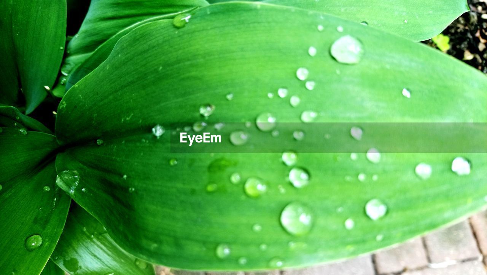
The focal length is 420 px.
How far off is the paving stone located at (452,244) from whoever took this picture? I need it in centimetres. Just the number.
84.9
